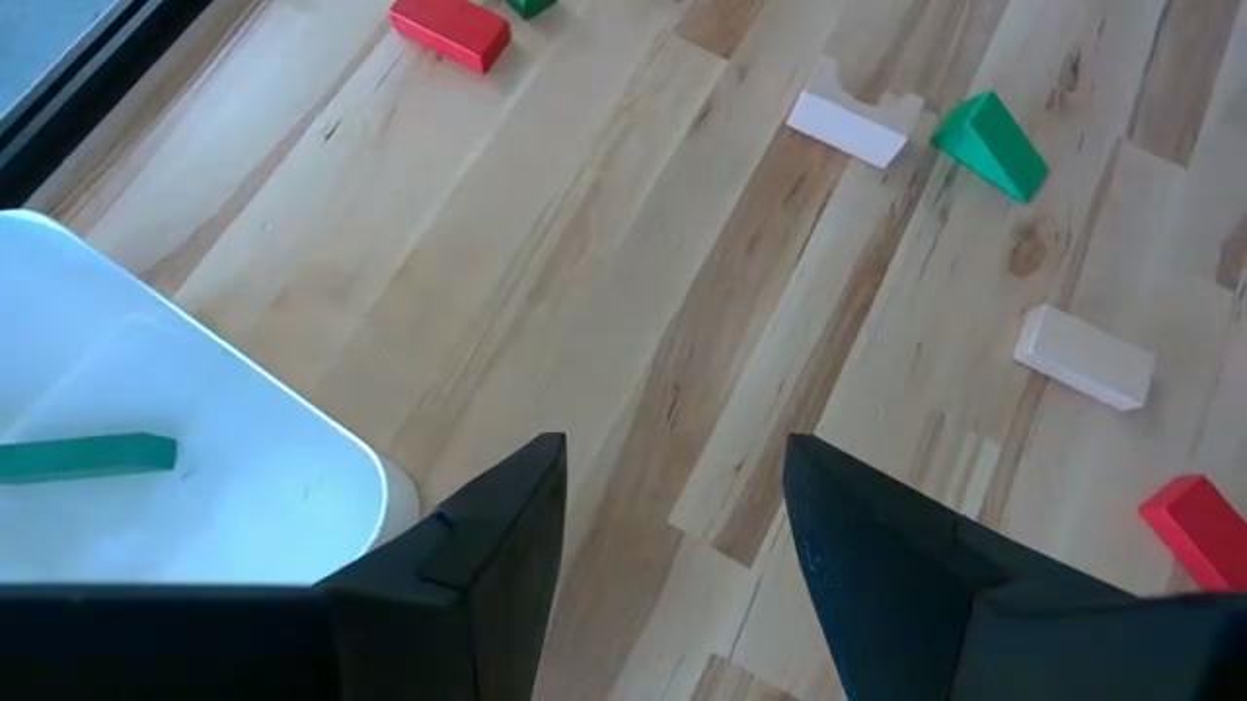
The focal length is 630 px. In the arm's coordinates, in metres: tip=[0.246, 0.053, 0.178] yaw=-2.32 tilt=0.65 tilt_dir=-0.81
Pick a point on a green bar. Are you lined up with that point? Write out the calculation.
Green bar: at (82, 458)
Going straight down, the gripper lands at: (630, 519)
Offset right in the picture ≈ -0.236 m
Offset up in the picture ≈ 0.022 m
Picture right, in the arm's axes = (cos(yaw), sin(yaw)) = (cos(-2.32), sin(-2.32)) = (-0.681, -0.732)
Picture up, in the arm's axes = (-sin(yaw), cos(yaw)) = (0.732, -0.681)
Move = offset right × picture right + offset up × picture up = -0.236 × (-0.681, -0.732) + 0.022 × (0.732, -0.681) = (0.177, 0.158) m
Goal = tip + move = (0.246, 0.053) + (0.177, 0.158) = (0.423, 0.211) m
Length of the move = √(0.177² + 0.158²) = 0.237 m
Lined up (within 0.02 m)? 0.237 ≥ 0.02, so no
